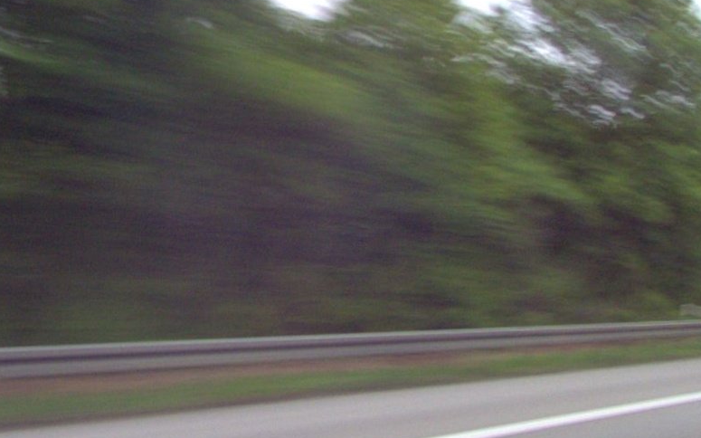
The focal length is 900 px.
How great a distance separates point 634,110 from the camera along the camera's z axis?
30.5m

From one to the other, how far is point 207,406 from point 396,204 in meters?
10.2

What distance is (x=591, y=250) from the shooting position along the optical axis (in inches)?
1113

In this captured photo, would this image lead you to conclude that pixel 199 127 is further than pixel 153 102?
Yes

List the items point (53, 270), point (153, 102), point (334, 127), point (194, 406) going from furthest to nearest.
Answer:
point (334, 127)
point (153, 102)
point (53, 270)
point (194, 406)

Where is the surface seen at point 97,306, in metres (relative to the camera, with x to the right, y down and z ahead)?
(-4.16, 1.37, 14.28)

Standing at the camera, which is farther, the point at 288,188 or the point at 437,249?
the point at 437,249

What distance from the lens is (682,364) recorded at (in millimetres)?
18992

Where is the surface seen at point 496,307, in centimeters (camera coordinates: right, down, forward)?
(339, 205, 2196)

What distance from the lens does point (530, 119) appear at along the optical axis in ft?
97.1

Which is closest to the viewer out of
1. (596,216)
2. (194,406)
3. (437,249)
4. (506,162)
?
(194,406)

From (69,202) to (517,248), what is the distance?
12.6 meters

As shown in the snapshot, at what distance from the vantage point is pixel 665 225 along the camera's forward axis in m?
30.6

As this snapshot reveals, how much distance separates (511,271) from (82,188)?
12559mm

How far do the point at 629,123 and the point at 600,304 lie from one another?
8.60m

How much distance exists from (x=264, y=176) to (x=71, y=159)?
16.3 ft

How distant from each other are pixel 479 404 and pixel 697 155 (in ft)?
87.8

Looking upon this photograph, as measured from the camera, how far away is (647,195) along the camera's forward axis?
29470 millimetres

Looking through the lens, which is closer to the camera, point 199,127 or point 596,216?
point 199,127

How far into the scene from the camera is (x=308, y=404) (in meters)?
11.0

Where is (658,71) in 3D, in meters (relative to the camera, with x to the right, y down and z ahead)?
(8.89, -4.08, 28.44)

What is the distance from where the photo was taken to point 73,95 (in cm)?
1425

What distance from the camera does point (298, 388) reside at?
12386mm
